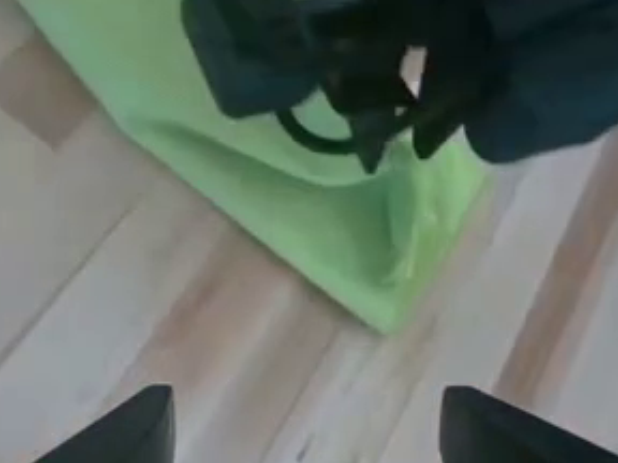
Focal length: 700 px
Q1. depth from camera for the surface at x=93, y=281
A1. Depth: 0.31 metres.

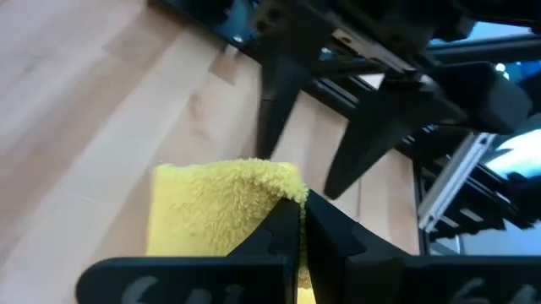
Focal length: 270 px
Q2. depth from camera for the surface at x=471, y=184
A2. Depth: 0.42 metres.

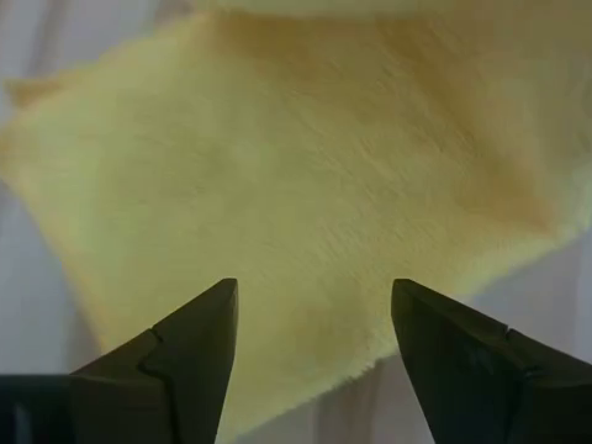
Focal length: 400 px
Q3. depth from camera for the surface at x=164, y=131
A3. Depth: 0.14 metres.

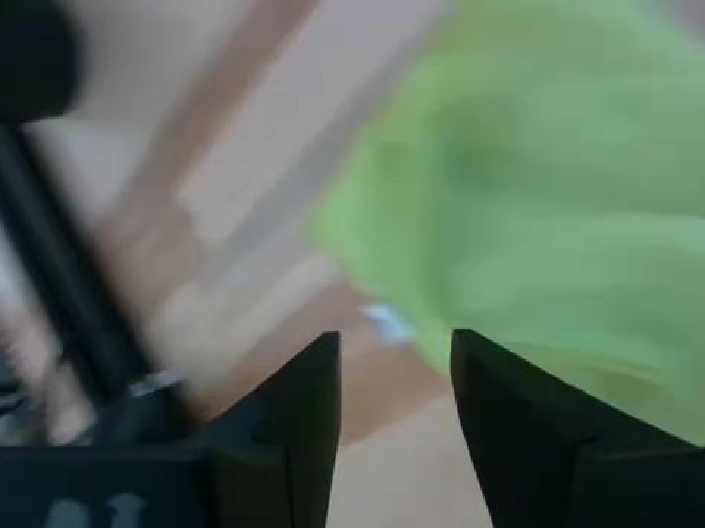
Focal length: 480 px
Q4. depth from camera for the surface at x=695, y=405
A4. Depth: 0.16 metres.

